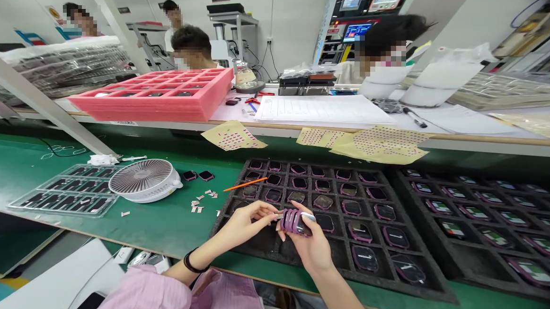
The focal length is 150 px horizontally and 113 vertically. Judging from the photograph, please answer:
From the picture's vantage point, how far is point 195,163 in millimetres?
539

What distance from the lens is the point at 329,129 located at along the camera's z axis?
36.1 centimetres

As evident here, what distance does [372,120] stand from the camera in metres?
0.372

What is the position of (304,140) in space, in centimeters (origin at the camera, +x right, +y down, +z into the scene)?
(7.0, -4.5, 39.0)

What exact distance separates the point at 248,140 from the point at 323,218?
0.318m

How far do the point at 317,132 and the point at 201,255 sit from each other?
0.385 meters

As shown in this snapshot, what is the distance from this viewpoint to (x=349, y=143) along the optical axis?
38.8 cm

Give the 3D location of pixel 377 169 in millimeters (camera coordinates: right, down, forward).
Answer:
(327, 65, 557)

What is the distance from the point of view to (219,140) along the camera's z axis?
0.419 metres

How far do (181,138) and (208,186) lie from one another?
1.657ft

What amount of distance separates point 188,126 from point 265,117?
212mm

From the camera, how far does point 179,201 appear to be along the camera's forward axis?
39.9 centimetres

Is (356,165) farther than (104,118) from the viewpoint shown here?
Yes

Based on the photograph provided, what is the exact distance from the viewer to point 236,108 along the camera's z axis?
42.0 centimetres

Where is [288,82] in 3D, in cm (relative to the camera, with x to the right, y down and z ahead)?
(3.9, -30.2, 49.7)

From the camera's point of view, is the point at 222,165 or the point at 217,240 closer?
the point at 217,240

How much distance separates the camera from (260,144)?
0.429m

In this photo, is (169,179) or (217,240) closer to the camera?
(217,240)

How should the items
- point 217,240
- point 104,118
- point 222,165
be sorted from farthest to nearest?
point 222,165, point 104,118, point 217,240

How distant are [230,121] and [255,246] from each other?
0.374 metres

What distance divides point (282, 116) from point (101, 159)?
706 millimetres

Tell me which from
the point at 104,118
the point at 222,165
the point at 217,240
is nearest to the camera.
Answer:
the point at 217,240

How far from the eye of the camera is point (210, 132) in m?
0.399
